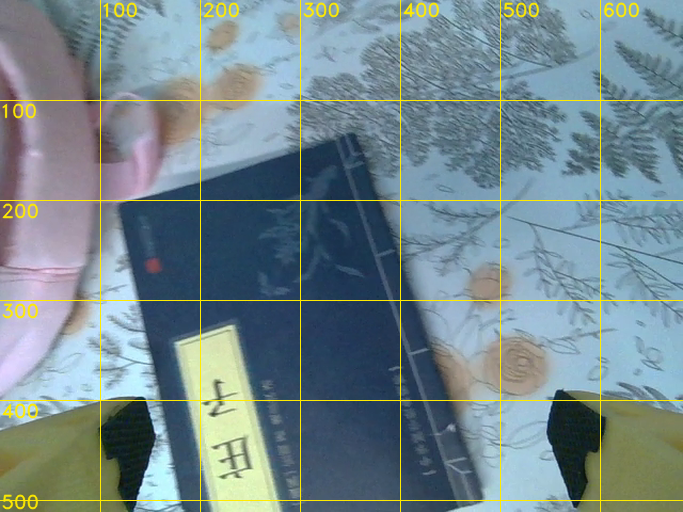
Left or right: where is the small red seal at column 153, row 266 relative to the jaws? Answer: left
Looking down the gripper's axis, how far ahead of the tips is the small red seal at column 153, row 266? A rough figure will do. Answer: approximately 119 mm
